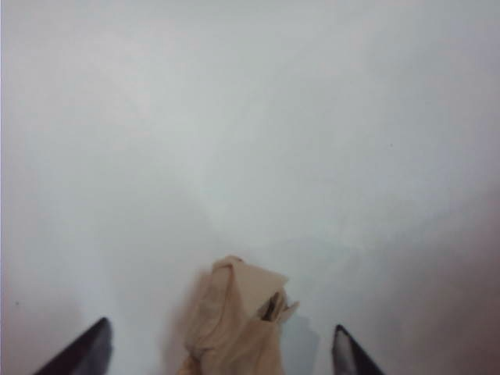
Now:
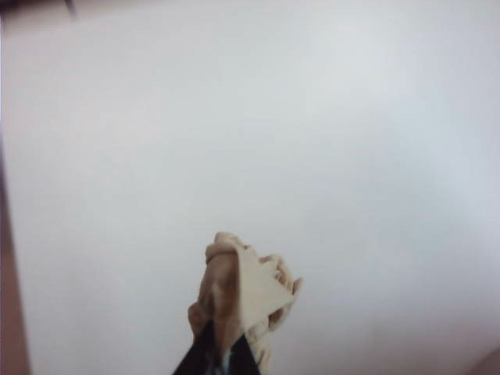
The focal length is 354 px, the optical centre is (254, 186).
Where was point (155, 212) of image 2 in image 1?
[129, 44]
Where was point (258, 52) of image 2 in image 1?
out of view
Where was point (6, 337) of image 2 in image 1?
out of view
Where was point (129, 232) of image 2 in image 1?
[90, 74]
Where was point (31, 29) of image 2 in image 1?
out of view
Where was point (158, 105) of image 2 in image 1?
out of view
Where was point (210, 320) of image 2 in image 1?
on the gripper
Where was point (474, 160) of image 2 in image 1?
out of view
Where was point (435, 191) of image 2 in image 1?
out of view
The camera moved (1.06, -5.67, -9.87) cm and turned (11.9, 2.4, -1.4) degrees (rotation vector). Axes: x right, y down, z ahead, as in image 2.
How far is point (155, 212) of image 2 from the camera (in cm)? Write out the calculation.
Same point in image 1: (129, 44)
Lens distortion: small
With the camera's turn undone = (129, 44) rotated by (-11.9, -2.4, 1.4) degrees = (123, 119)
Parallax in y = 119 − 212 = -93 px
Pixels from centre = 119 − 186 = -67 px
Depth = (focal length × move down − pixels from centre × move ahead) / parallax = (354 × (-5.67) − (-67) × (-9.87)) / (-93) = (-2007.18 − 661.29) / (-93) = -2668.47 / (-93) = 28.7 cm
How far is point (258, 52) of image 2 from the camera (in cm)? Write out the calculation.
Same point in image 1: out of view, so can't triangulate
Estimated depth ≈ 37.0 cm
